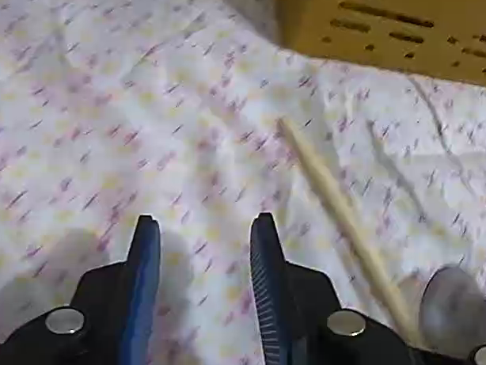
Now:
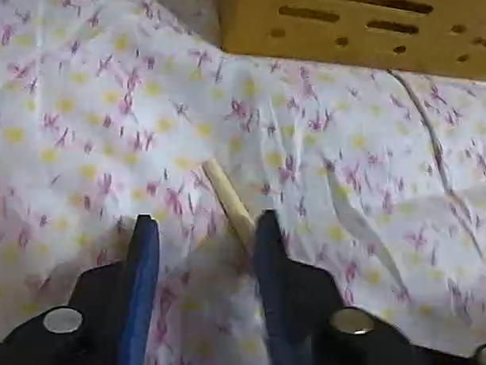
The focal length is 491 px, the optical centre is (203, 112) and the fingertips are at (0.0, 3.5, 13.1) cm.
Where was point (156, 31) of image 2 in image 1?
[242, 31]
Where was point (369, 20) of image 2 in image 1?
[390, 32]
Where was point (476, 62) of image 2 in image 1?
[465, 68]
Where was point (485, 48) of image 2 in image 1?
[472, 57]
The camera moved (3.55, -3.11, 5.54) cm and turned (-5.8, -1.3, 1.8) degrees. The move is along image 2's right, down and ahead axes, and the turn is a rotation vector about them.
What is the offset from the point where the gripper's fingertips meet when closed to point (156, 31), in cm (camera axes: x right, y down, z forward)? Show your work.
In image 1: (242, 31)
Lens distortion: small
Without the rotation = (242, 31) rotated by (5.8, 1.3, -1.8) degrees = (251, -23)
Disparity in x = 251 - 156 = 95 px
Pixels from centre = 251 - 203 = 48 px
Depth = (focal length * move right - pixels from centre * move ahead) / disparity = (491 * 3.55 - 48 * 5.54) / 95 = (1743.05 - 265.92) / 95 = 1477.13 / 95 = 15.5 cm
Right of the camera = (x - centre x) * depth / focal length = (156 - 203) * 15.5 / 491 = -1.5 cm
Down from the camera = (y - centre y) * depth / focal length = (31 - 112) * 15.5 / 491 = -2.6 cm
From the fingertips = (right, down, depth) - fingertips = (-1.5, -2.6, 15.5) - (0.0, 3.5, 13.1) = (-1.5, -6.1, 2.4) cm
Would the fingertips close on that exact spot? no
